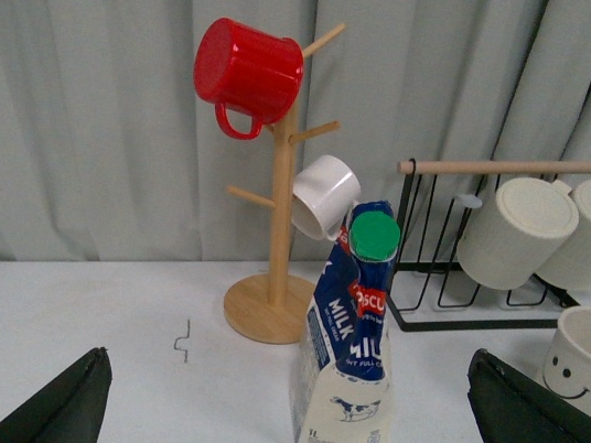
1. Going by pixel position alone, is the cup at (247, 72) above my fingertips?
Yes
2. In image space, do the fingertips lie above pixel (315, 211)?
No
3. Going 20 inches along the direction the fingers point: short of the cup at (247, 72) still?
No
